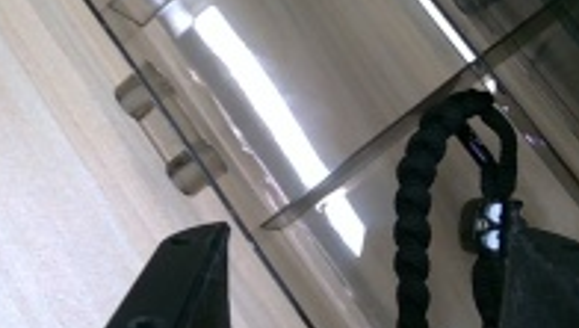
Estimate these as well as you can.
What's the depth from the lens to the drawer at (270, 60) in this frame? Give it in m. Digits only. 0.202
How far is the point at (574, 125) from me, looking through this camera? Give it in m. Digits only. 0.188
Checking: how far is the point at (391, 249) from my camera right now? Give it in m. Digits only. 0.184
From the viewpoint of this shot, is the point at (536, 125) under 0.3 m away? Yes
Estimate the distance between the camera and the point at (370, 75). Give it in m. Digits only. 0.197
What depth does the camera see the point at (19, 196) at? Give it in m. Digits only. 0.199
